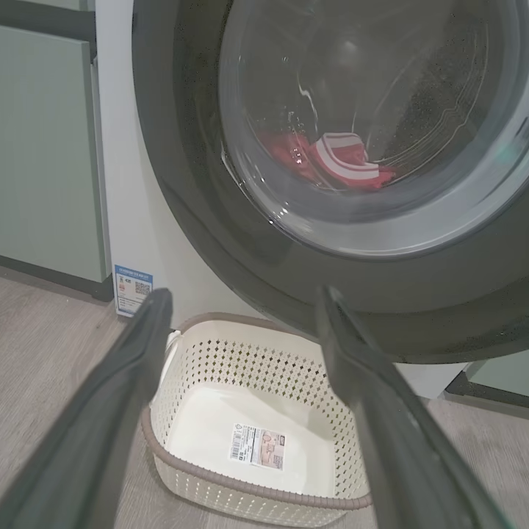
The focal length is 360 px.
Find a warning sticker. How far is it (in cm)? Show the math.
Position in the image: (256, 443)
Edges: (232, 441), (284, 452)
Apparent size = sqrt((284 - 232)^2 + (452 - 441)^2) = 53 px
Physical size ≈ 8.5 cm
Depth = focal length * physical size / apparent size = 360 * 8.5 / 53 = 57.7 cm
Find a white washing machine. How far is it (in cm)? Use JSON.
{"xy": [446, 156], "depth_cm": 44.9}
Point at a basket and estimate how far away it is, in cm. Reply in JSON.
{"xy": [243, 391], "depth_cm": 63.9}
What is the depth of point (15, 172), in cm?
56.4
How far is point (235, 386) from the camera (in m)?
0.64
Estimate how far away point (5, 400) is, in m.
0.57
